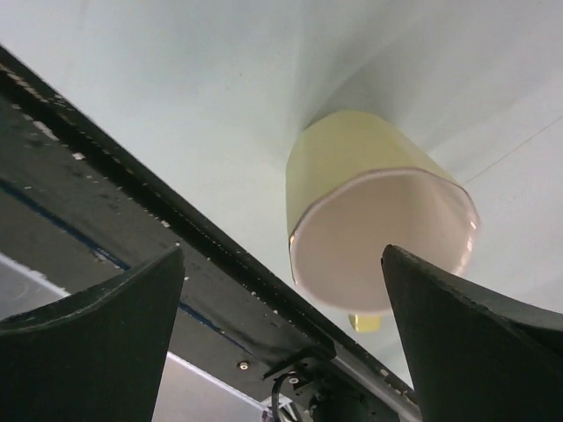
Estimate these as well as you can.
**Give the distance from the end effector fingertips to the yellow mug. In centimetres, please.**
4.7 centimetres

